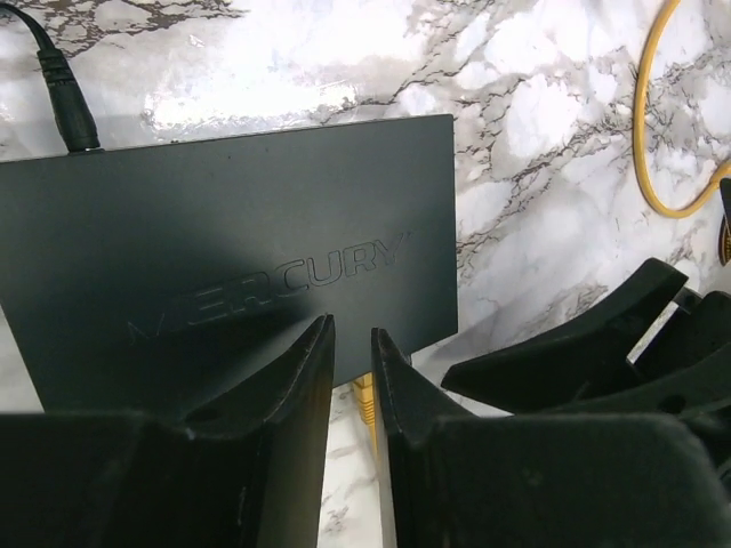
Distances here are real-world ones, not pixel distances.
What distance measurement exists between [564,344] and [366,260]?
4.34 inches

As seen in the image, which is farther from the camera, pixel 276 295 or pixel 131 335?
pixel 276 295

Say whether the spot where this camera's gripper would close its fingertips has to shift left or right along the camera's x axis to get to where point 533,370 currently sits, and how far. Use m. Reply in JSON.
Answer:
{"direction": "right", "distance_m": 0.088}

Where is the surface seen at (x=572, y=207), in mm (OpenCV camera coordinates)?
(131, -46, 285)

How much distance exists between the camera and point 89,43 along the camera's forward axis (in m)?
0.13

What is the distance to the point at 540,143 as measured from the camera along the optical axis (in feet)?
0.83

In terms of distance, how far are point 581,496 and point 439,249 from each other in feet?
0.54

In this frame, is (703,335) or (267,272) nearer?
(267,272)

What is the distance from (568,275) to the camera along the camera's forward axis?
0.30 meters

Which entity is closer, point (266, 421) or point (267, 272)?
point (266, 421)

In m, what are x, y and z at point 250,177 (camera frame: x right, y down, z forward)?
(-0.037, -0.032, 0.140)

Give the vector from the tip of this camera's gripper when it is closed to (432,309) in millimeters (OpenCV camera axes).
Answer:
(35, -5, 49)

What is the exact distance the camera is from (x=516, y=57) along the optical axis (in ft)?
0.74

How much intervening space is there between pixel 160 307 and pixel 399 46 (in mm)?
141

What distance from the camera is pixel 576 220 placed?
290mm

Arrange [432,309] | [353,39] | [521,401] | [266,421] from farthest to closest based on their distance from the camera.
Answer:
1. [521,401]
2. [432,309]
3. [353,39]
4. [266,421]

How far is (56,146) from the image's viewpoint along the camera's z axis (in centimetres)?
13.0

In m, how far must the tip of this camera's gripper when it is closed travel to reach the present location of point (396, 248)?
0.05

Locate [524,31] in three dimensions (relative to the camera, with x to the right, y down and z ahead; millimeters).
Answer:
(79, -126, 225)

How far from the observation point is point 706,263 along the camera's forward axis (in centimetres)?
43.5

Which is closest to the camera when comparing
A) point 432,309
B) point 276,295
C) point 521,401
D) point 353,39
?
point 276,295

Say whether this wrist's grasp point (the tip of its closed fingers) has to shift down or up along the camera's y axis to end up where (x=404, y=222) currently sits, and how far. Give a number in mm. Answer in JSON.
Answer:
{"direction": "up", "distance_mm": 42}

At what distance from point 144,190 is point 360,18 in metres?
0.11

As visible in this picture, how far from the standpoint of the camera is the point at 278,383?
0.09 m

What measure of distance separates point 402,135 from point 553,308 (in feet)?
0.62

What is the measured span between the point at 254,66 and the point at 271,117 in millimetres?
17

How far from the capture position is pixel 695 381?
158mm
